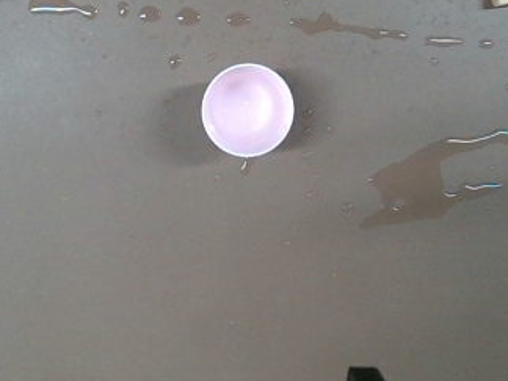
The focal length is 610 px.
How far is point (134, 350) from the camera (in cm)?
62.3
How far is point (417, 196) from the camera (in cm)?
59.7
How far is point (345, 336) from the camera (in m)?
0.62
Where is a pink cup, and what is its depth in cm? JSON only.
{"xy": [250, 101], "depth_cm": 57.1}
